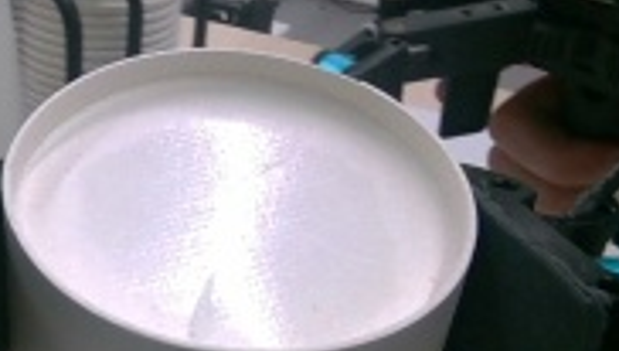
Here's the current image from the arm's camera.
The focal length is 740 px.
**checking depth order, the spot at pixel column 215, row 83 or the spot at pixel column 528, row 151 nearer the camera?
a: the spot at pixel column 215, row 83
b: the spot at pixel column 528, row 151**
a

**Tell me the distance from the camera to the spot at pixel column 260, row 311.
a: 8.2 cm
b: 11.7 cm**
a

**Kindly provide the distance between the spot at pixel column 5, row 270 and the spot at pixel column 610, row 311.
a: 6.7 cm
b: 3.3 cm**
a

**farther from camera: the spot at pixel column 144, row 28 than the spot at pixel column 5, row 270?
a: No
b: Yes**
b

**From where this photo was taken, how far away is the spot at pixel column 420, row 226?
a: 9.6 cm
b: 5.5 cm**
a

